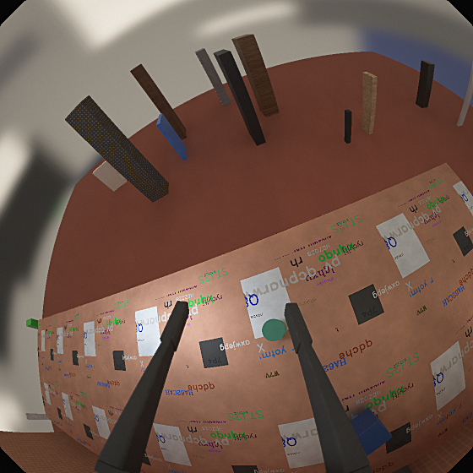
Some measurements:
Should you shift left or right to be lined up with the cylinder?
right
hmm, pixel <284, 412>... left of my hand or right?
right
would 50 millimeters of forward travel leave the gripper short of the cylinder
yes
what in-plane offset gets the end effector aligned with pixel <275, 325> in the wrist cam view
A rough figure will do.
right 60 millimeters and down 120 millimeters
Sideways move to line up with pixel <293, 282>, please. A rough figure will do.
right 100 millimeters
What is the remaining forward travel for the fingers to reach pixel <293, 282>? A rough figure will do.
roughly 179 millimeters
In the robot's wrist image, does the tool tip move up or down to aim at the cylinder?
down
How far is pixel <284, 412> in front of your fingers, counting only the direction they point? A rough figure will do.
roughly 19 millimeters
